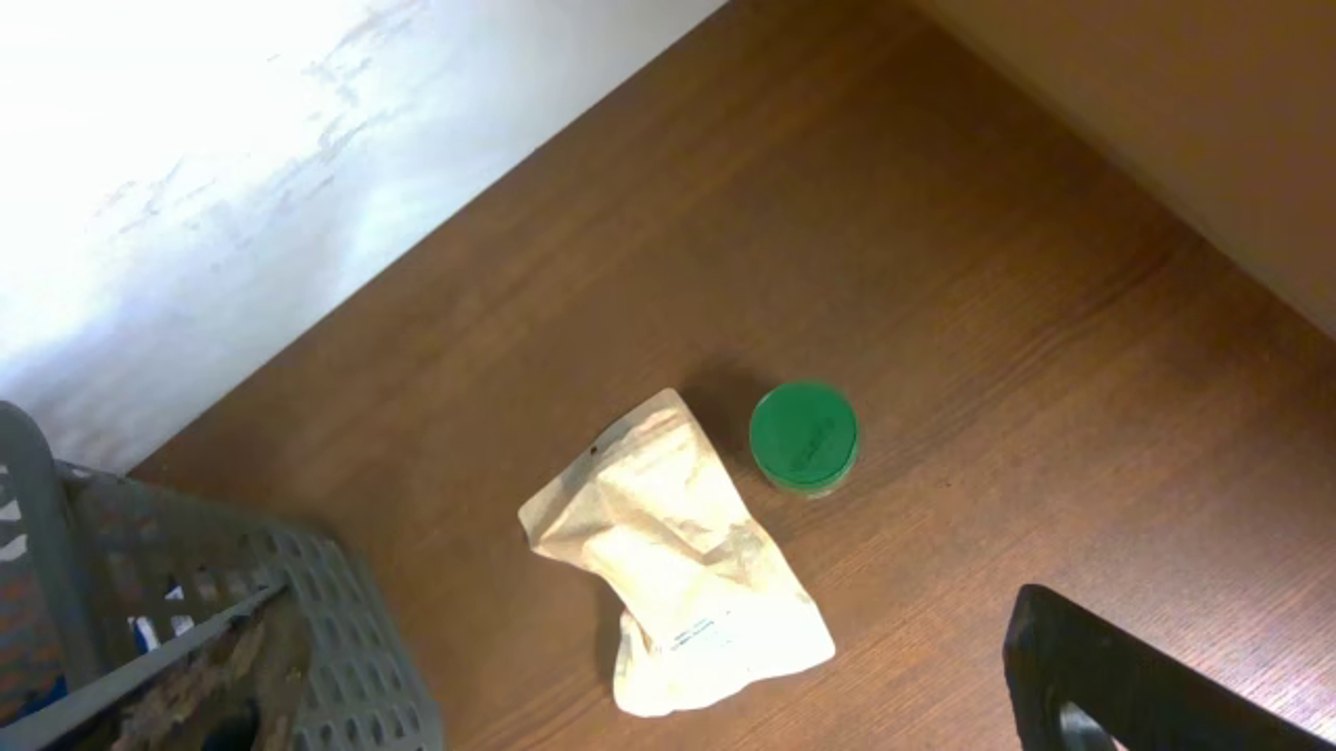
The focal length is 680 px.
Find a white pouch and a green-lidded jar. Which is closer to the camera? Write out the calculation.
White pouch: at (637, 514), depth: about 47.1 cm
Green-lidded jar: at (804, 424), depth: about 41.6 cm
Comparison: 41.6 < 47.1
Closer to the camera: green-lidded jar
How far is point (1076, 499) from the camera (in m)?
0.45
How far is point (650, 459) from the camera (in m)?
0.49
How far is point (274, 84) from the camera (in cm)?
44.0
